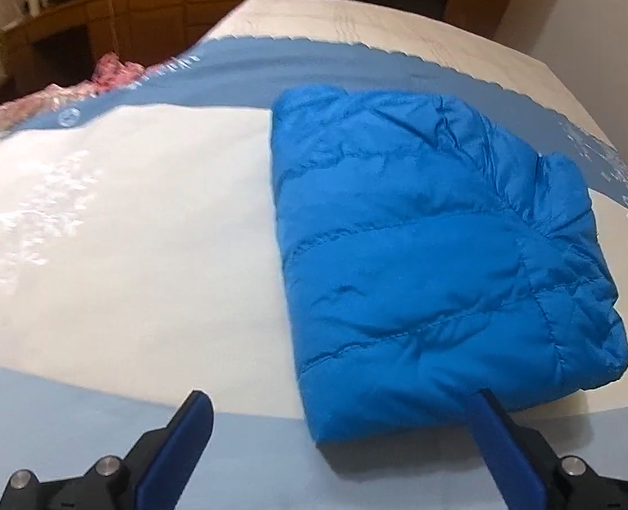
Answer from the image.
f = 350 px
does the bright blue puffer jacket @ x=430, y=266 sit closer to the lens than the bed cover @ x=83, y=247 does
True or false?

true

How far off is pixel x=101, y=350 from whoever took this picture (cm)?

~20.9cm

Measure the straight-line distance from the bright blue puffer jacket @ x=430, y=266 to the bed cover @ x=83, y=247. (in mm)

~276mm

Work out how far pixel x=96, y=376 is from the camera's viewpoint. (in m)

~0.198m

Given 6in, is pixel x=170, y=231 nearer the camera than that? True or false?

false

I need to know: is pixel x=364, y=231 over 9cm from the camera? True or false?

true

